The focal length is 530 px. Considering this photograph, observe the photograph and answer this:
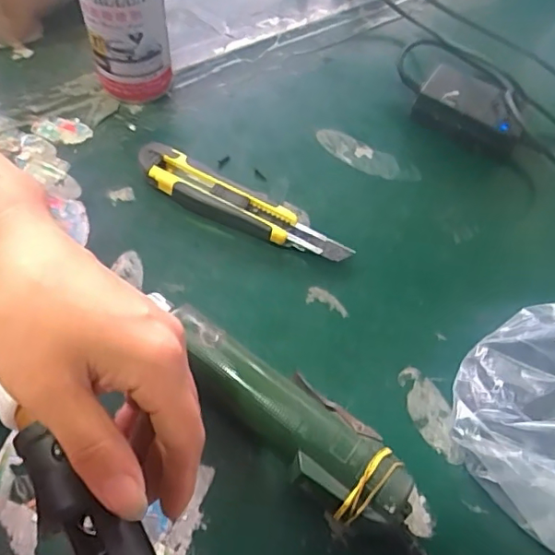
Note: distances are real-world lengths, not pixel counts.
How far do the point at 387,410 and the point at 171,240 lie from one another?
0.677 feet

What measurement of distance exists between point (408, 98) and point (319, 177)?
0.119m

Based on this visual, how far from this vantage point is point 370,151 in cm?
47.6

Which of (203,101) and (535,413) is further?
(203,101)

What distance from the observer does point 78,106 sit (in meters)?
0.467

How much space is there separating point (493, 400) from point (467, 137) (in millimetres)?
246

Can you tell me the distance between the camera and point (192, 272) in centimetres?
40.7

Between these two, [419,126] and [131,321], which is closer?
[131,321]

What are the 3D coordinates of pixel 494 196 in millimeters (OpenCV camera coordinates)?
(189, -70, 464)

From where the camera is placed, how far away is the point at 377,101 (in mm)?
497

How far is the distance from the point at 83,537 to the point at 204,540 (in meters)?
0.119

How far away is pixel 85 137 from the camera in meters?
0.454

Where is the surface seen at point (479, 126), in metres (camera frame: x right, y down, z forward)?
(0.179, -0.134, 0.471)

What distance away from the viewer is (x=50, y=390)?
0.201m

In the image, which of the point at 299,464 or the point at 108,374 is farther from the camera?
the point at 299,464

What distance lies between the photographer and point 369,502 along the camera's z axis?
297mm

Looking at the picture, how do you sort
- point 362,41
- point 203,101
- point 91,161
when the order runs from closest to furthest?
point 91,161 < point 203,101 < point 362,41

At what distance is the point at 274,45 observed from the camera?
52.3 centimetres

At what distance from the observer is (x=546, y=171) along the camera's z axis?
47.3cm

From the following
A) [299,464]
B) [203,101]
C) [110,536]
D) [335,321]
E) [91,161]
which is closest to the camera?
[110,536]

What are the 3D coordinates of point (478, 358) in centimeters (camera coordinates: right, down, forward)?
(13.9, 5.6, 36.7)

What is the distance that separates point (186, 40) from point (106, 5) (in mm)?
137

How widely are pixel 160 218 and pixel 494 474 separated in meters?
0.300
